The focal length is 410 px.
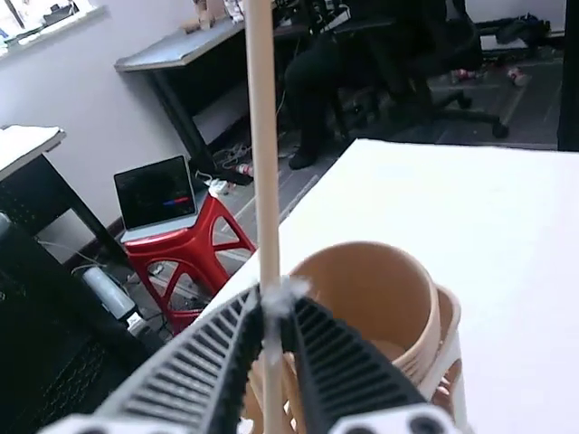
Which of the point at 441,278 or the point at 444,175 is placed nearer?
the point at 441,278

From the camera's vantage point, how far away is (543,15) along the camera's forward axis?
205.1cm

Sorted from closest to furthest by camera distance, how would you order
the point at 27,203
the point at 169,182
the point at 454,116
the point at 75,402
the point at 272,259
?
the point at 272,259
the point at 75,402
the point at 169,182
the point at 27,203
the point at 454,116

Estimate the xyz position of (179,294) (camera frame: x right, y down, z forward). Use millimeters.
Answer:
(-426, 295, 1576)

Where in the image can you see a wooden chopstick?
[263, 136]

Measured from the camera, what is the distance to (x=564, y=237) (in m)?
0.39

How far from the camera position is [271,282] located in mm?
124

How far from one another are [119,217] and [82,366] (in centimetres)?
155.5

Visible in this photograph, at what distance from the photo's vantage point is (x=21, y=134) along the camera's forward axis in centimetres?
151.3

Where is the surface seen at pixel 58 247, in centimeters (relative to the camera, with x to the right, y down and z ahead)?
(-103.1, 13.1, 182.6)

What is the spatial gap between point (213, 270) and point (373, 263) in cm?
105.9

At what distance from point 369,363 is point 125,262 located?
6.243 feet

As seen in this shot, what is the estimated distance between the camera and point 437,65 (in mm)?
1574

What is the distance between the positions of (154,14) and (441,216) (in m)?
2.06

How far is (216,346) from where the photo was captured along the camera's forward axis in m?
0.10

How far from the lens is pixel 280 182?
2.02 metres

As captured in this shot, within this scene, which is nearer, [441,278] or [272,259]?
[272,259]

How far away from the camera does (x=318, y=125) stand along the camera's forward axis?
1976mm
